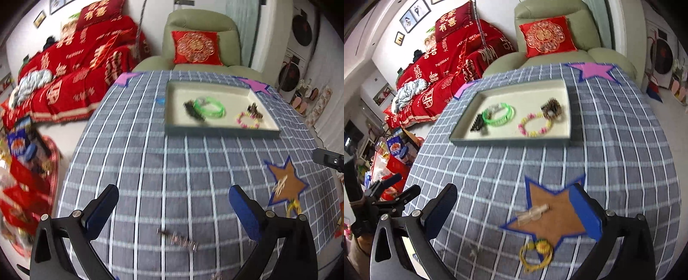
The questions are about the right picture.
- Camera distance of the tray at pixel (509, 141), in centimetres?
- 25.7 centimetres, roughly.
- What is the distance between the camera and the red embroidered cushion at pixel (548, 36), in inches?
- Estimated at 28.4 inches.
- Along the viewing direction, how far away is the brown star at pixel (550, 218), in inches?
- Estimated at 7.0 inches.
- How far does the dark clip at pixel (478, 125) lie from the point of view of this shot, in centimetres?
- Approximately 33.3 centimetres.
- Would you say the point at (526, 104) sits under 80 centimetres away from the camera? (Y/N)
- Y
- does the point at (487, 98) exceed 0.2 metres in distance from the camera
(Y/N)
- Y
